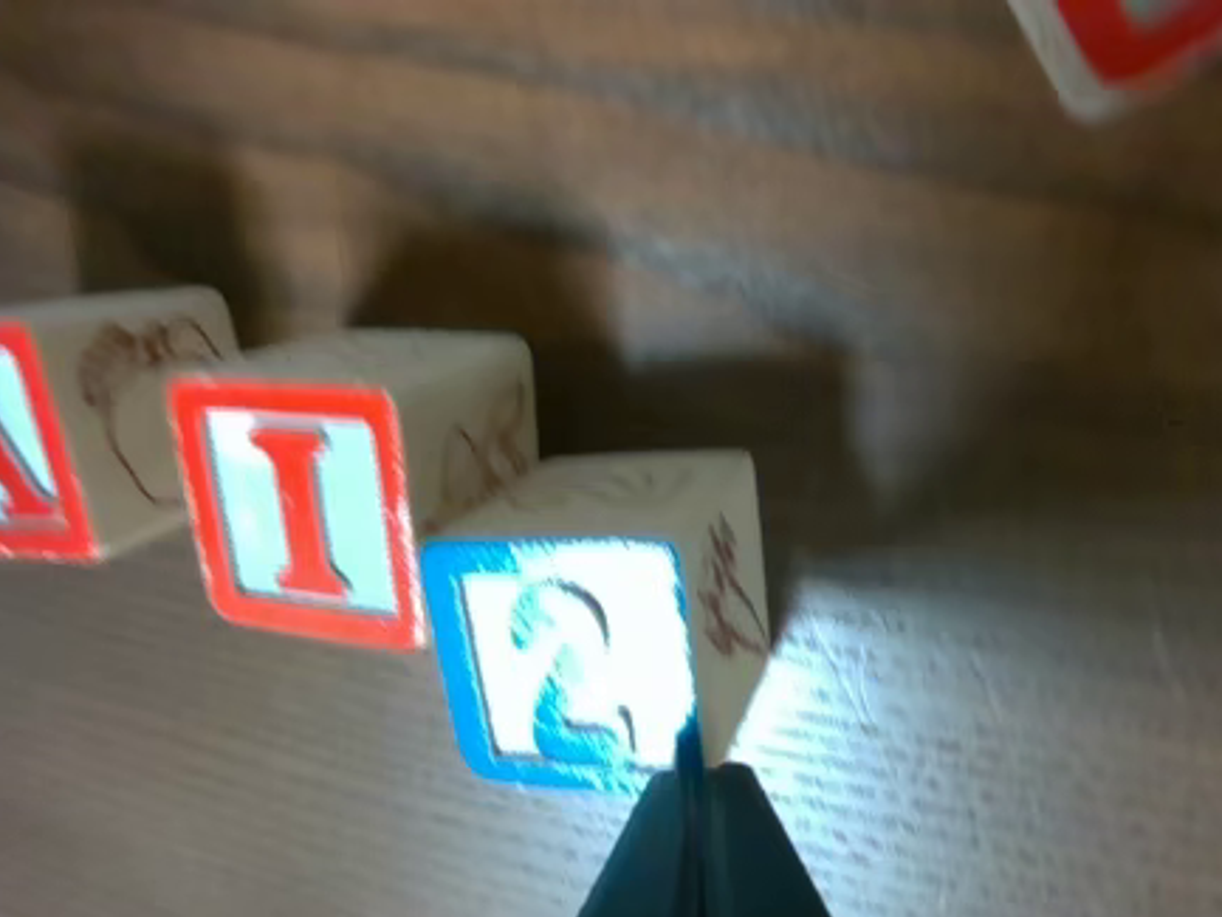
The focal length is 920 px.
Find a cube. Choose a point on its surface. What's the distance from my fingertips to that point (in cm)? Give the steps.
Where the fingertips would meet: pixel (686, 840), depth: about 9.5 cm
Cube: pixel (15, 385), depth: about 10.7 cm
Ahead = object depth - fingertip depth = 10.7 - 9.5 = 1.2 cm
Right of the fingertips: about -7.9 cm
Down from the fingertips: about -4.9 cm
Total distance = sqrt(ahead^2 + right^2 + down^2) = sqrt(1.2^2 + (-7.9)^2 + (-4.9)^2) = 9.4 cm
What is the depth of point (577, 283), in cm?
11.3
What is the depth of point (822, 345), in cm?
10.7
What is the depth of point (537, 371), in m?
0.119
